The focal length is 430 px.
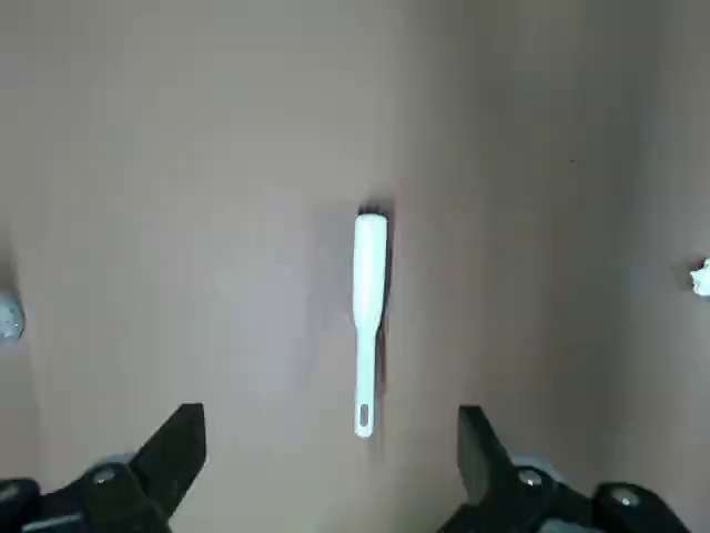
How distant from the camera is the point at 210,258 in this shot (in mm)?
580

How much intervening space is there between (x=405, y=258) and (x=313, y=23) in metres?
0.314

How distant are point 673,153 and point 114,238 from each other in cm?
74.3

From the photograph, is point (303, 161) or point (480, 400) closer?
point (303, 161)

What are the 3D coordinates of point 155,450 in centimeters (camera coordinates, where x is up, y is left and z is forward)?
(-4.8, 5.4, 11.5)

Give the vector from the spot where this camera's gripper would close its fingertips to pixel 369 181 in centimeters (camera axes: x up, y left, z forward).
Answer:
(16.9, -2.5, 40.3)

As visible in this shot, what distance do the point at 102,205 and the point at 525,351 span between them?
607 millimetres

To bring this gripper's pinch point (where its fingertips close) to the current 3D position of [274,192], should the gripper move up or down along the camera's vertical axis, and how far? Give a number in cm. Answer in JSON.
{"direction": "up", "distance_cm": 15.5}

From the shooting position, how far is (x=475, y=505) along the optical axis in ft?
0.261

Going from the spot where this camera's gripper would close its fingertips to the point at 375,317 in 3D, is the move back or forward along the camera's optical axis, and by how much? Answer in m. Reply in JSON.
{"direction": "forward", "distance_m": 0.392}

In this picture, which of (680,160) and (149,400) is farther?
(149,400)

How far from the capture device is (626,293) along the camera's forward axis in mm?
582

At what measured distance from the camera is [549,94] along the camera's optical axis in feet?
1.763

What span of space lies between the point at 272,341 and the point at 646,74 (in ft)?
1.945

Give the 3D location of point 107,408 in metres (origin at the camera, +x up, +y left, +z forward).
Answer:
(-0.197, 0.364, 0.622)

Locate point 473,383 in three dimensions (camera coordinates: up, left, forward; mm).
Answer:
(-157, -164, 608)

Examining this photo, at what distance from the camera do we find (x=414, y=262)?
1.894ft

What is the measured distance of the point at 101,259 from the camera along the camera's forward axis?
58.2 centimetres

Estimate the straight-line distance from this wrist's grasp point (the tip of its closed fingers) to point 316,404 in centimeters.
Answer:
48.4

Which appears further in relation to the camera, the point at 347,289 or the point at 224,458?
the point at 224,458

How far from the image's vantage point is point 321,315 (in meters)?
0.593

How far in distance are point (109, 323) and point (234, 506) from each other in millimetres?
330

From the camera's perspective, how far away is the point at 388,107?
542mm

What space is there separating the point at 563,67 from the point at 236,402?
62.3cm

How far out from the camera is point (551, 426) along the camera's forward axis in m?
0.618
